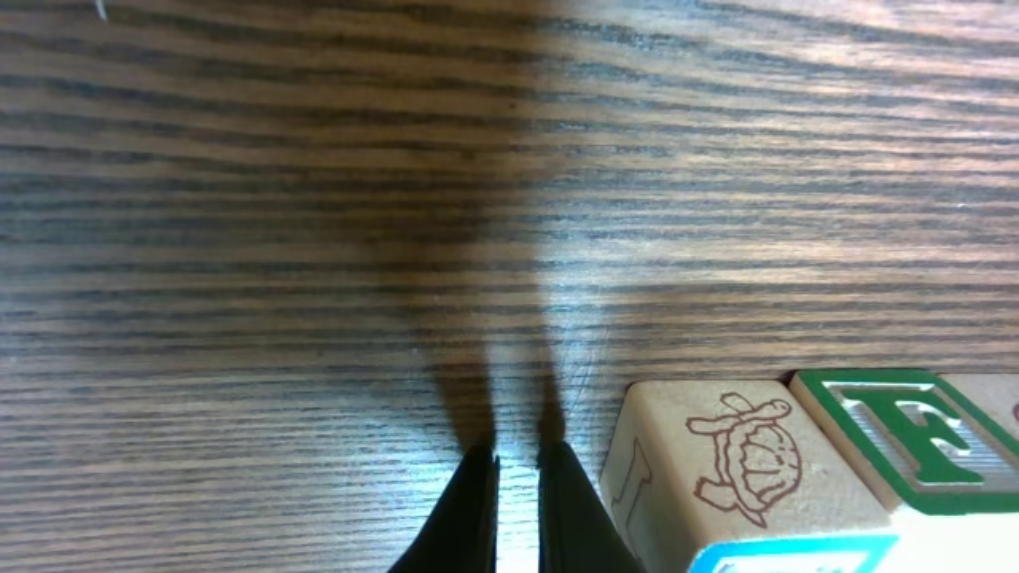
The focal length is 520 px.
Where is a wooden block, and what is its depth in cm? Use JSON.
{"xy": [734, 492], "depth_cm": 7.1}
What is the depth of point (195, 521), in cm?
9.6
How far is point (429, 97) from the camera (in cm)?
6.1
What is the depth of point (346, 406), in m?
0.09
